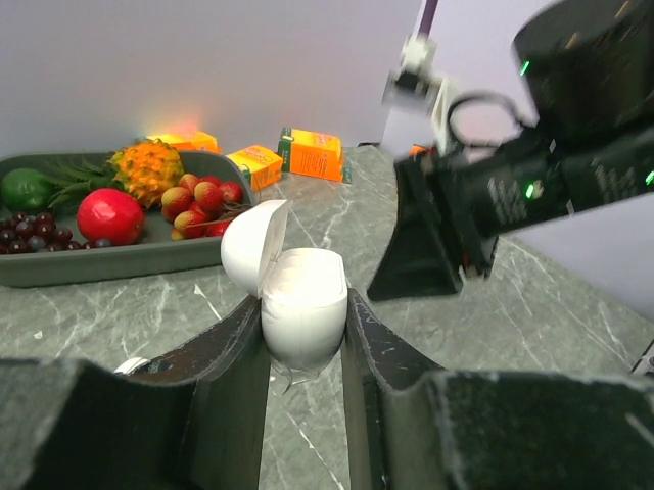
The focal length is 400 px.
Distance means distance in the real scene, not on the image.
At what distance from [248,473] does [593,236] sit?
817 millimetres

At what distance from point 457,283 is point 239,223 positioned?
7.86 inches

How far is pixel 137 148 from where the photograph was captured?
587mm

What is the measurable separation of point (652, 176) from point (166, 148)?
58.4cm

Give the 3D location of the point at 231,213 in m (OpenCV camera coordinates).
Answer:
(-0.134, -0.048, 0.571)

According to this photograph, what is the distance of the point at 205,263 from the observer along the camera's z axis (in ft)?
1.805

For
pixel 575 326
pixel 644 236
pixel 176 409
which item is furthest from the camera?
pixel 644 236

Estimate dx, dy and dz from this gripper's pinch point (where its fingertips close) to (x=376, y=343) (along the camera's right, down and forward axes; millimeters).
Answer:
(17, 4, -58)

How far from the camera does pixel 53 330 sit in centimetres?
43.8

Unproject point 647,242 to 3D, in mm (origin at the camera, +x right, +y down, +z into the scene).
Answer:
(542, -9, 666)

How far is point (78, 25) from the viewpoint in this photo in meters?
0.557

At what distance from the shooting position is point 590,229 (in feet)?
2.386

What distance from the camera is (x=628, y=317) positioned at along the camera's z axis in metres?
0.653

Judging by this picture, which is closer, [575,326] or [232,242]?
[232,242]

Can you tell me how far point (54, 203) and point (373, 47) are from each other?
27.20 inches

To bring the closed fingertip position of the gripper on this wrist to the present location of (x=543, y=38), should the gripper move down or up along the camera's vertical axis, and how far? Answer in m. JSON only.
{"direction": "up", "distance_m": 0.118}

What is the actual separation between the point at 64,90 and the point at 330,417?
0.603 meters

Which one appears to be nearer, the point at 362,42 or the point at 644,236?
the point at 644,236

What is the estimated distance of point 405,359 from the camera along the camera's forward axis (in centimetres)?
8.1

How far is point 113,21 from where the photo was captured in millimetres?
581

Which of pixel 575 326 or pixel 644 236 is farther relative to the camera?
pixel 644 236

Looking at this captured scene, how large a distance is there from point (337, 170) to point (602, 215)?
0.494 metres

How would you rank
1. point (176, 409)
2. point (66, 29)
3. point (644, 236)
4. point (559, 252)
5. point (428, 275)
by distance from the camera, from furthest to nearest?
point (559, 252)
point (644, 236)
point (66, 29)
point (428, 275)
point (176, 409)

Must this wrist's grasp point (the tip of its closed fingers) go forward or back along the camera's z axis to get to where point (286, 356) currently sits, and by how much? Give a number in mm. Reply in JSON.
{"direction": "back", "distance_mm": 41}

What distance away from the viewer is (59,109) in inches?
23.97

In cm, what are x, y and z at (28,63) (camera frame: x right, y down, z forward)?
(-41.5, -25.7, 55.2)

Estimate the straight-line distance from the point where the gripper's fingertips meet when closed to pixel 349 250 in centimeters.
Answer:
50.9
